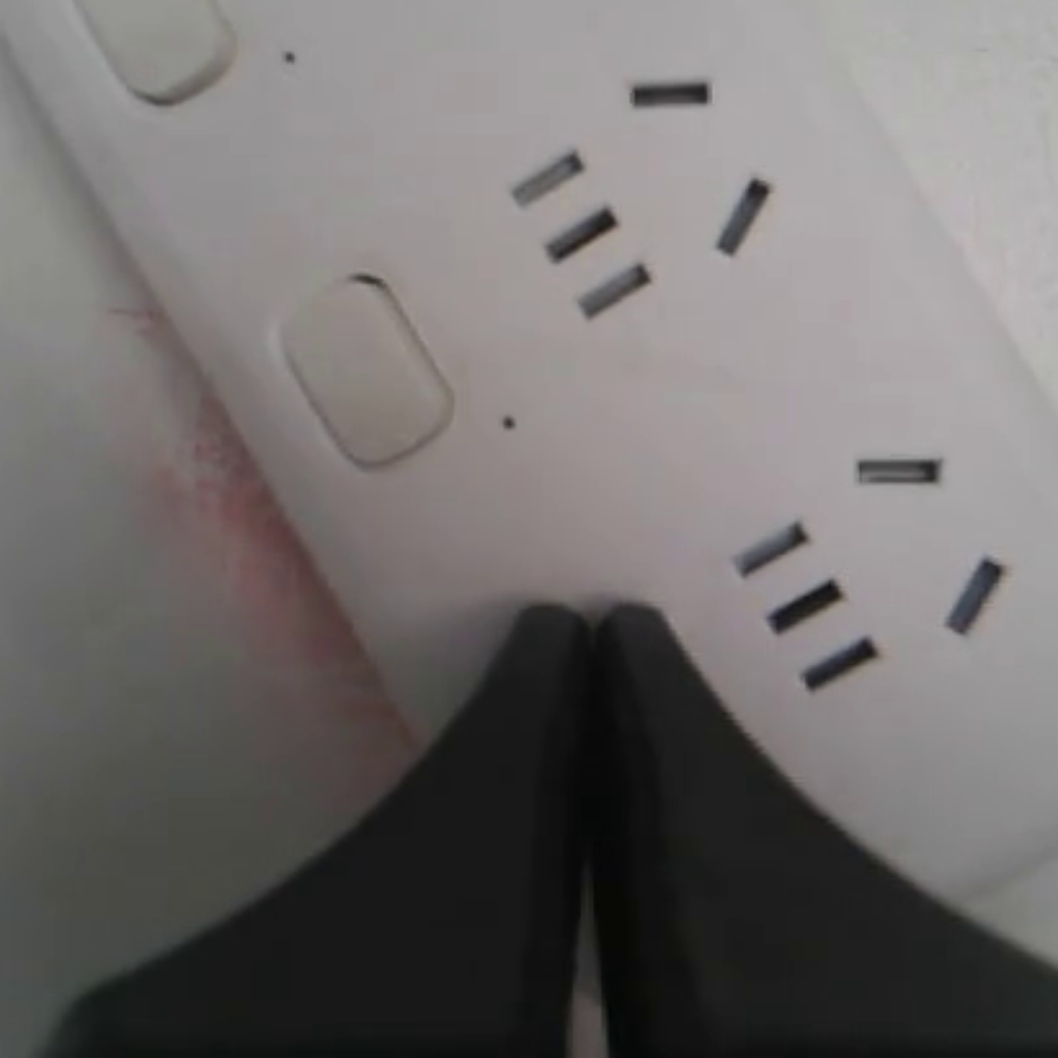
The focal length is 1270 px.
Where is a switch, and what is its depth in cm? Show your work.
Location: (362, 370)
Edge pixels: (319, 296), (415, 452)
Apparent span = √((415 − 319)² + (452 − 296)²) = 183 px
Real span ≈ 1.8 cm
Depth = focal length × real span / apparent span = 1270 × 1.8 / 183 = 12.5 cm
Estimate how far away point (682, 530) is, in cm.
12.0
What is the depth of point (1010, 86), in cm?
12.8
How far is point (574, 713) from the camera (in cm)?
9.6
